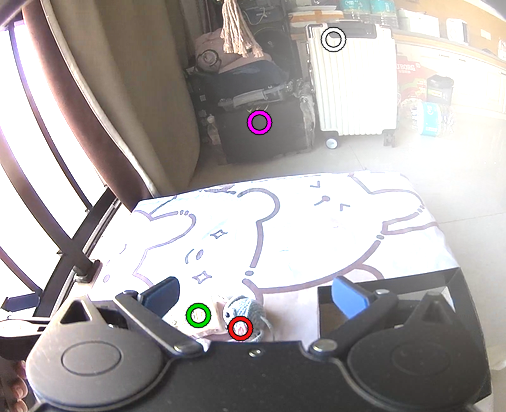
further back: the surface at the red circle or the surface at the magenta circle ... the surface at the magenta circle
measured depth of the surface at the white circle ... 63.5 cm
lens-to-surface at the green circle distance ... 30.2 cm
